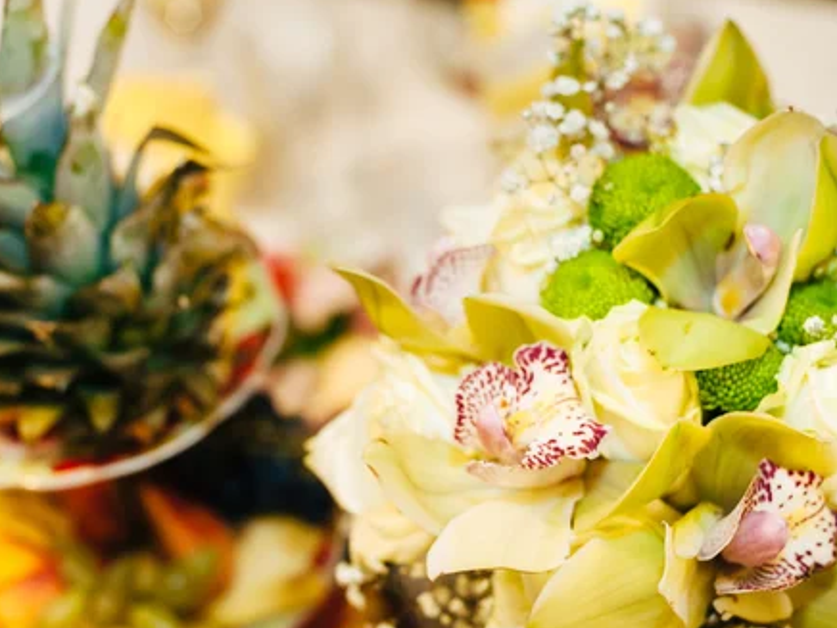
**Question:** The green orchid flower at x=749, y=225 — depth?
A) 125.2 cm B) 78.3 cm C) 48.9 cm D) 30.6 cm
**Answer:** C

